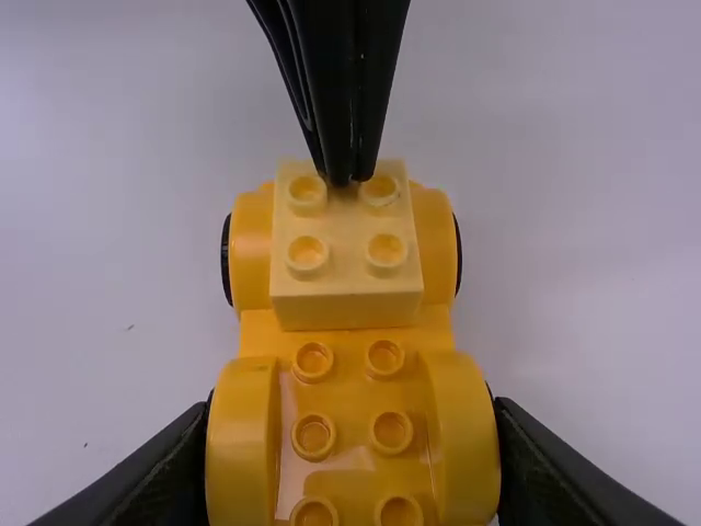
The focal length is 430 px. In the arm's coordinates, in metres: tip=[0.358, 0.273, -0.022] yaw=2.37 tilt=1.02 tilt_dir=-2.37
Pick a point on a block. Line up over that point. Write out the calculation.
Block: at (345, 310)
Going straight down, the gripper lands at: (354, 425)
Offset right in the image ≈ -0.003 m
Offset up in the image ≈ 0.021 m
Image right, in the arm's axes = (cos(yaw), sin(yaw)) = (cos(2.37), sin(2.37)) = (-0.717, 0.697)
Image up, in the arm's axes = (-sin(yaw), cos(yaw)) = (-0.697, -0.717)
Move = offset right × image right + offset up × image up = -0.003 × (-0.717, 0.697) + 0.021 × (-0.697, -0.717) = (-0.012, -0.017) m
New position = tip + move = (0.358, 0.273) + (-0.012, -0.017) = (0.346, 0.256) m
Distance to move = √((-0.012)² + (-0.017)²) = 0.021 m
Lined up already (within 0.02 m)? 0.021 ≥ 0.02, so no
